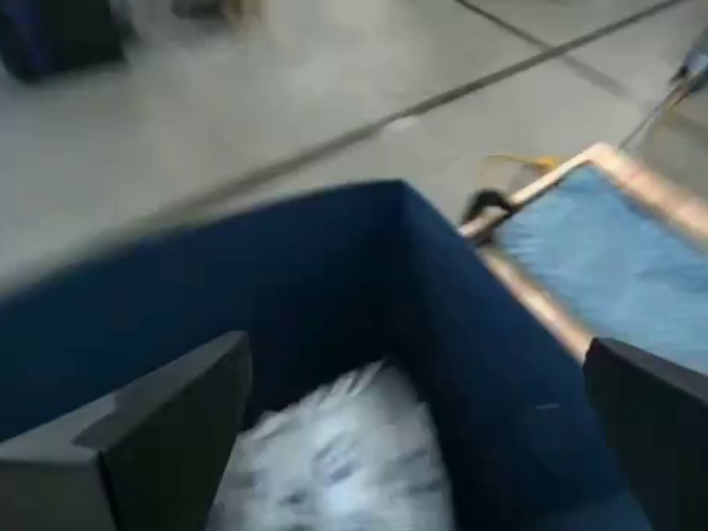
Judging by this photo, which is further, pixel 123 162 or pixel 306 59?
pixel 306 59

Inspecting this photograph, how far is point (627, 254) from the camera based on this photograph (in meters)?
0.659

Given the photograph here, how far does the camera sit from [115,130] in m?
2.066

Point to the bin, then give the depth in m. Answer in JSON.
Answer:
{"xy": [342, 297], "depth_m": 0.423}

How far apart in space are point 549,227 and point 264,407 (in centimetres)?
46.8

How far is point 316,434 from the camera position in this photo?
444mm

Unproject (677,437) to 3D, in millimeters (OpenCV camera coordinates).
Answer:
(53, 28, 75)

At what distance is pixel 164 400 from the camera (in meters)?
0.072

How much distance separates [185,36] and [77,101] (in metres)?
0.744

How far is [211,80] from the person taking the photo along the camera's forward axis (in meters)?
2.372

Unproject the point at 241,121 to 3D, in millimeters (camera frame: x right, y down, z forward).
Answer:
(-504, -647, 2173)

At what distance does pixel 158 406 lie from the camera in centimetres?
7.0

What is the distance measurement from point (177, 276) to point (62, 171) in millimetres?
1917

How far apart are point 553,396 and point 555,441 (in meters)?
0.035

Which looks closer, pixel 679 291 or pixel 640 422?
pixel 640 422

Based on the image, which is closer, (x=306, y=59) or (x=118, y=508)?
(x=118, y=508)

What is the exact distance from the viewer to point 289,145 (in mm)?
2088

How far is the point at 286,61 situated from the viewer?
253.5 centimetres
